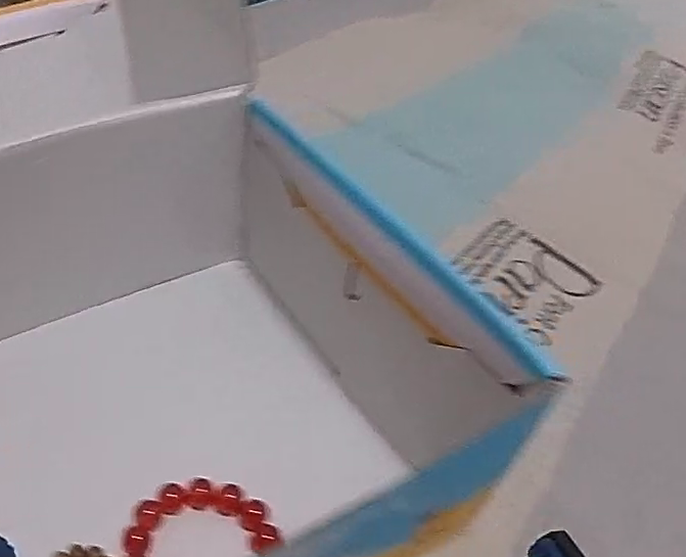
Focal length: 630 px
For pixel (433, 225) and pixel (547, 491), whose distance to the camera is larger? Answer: Pixel (433, 225)
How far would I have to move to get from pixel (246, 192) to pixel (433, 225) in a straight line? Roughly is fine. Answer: 172 millimetres
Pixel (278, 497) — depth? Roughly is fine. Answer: 284 millimetres
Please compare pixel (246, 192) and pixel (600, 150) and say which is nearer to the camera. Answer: Pixel (246, 192)
